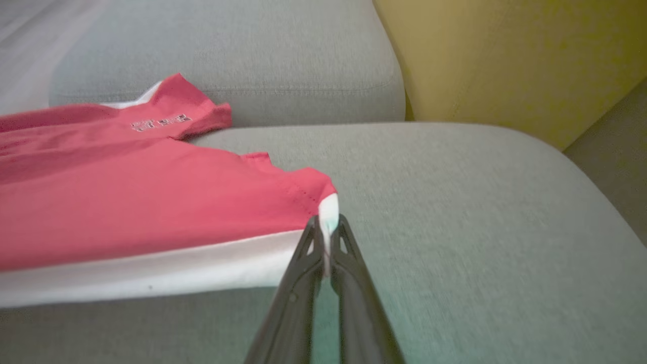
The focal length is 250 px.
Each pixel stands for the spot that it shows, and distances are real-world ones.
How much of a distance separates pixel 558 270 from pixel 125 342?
28.4 cm

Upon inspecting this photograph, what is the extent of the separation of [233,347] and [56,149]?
245 millimetres

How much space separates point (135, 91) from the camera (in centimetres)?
32.6

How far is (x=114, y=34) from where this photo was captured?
1.214ft

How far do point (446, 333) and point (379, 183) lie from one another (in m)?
0.118

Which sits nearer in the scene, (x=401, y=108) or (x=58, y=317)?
(x=58, y=317)

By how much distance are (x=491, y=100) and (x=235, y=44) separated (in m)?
0.376

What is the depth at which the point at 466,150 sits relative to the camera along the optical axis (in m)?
0.253

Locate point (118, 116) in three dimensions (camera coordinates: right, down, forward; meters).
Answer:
(-0.235, -0.098, 0.276)

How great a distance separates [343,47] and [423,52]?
0.146 m

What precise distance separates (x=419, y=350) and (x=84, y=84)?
0.496 metres

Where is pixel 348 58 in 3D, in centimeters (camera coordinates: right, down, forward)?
(3.6, -21.3, 36.7)

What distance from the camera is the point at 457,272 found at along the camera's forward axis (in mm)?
167

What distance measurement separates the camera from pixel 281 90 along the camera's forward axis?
13.36 inches

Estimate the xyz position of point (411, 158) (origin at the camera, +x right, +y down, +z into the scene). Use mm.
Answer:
(83, -41, 236)

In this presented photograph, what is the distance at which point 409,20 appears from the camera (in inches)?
17.91

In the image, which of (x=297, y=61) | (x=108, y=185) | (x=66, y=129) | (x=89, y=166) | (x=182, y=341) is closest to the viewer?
(x=182, y=341)

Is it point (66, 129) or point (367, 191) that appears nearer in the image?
point (367, 191)

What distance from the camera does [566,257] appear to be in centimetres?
18.3

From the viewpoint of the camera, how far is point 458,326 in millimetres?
148

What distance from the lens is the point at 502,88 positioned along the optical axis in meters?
0.328

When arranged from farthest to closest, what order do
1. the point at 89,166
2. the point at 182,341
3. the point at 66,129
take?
the point at 66,129 → the point at 89,166 → the point at 182,341

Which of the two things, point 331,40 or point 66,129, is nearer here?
point 66,129
